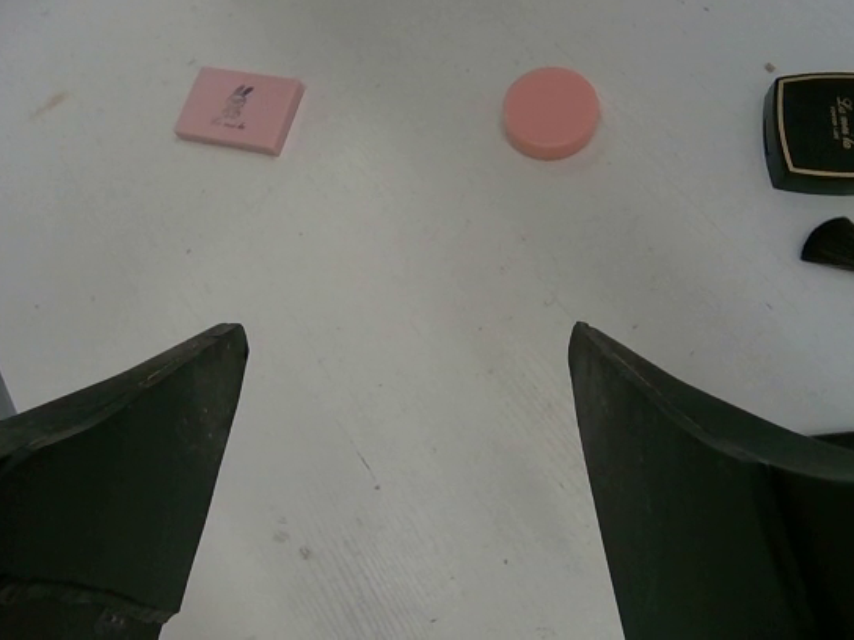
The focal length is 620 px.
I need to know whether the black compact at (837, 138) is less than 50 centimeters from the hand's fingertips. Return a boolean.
true
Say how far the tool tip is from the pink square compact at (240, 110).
approx. 30.0 centimeters
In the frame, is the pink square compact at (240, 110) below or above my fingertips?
above
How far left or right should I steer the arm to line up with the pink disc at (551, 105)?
7.4 centimeters to the right
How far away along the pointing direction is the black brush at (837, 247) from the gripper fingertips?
approx. 12.9 centimeters
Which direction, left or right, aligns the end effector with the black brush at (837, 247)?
right
